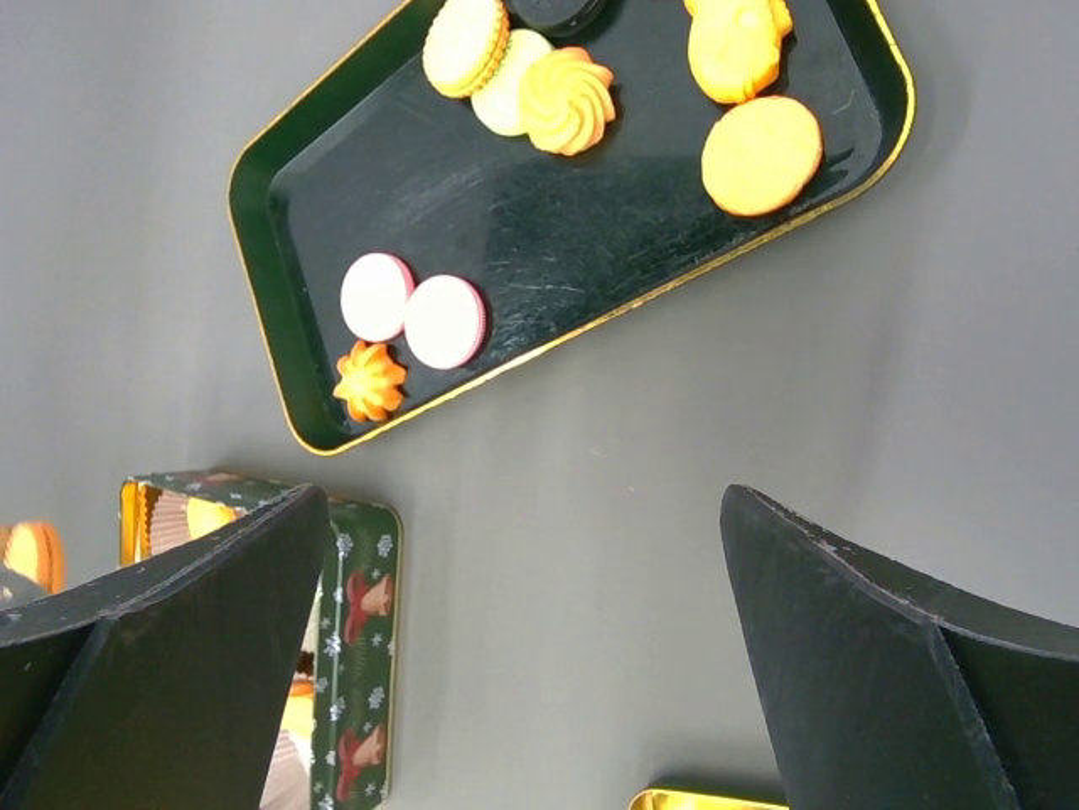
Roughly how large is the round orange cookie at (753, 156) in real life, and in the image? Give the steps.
Real span ≈ 4.2 cm
Edge pixels: (703, 156), (821, 156)
Span in the image = 821 − 703 = 118 px
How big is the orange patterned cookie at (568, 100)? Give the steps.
Real span ≈ 4.2 cm
Edge pixels: (568, 48), (568, 156)
Span in the image = 156 − 48 = 108 px
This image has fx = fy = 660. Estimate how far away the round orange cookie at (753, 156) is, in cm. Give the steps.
Distance from the camera = focal length × real span / span in the image = 660 × 4.2 / 118 = 23.5 cm
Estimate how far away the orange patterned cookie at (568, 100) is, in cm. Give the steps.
Distance from the camera = focal length × real span / span in the image = 660 × 4.2 / 108 = 25.7 cm
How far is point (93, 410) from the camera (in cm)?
49.4
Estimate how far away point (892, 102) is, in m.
0.222
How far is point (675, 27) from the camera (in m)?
0.266
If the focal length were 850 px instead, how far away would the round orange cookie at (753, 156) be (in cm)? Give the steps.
Distance from the camera = focal length × real span / span in the image = 850 × 4.2 / 118 = 30.3 cm
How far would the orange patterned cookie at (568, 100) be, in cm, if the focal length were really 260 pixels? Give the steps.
Distance from the camera = focal length × real span / span in the image = 260 × 4.2 / 108 = 10.1 cm
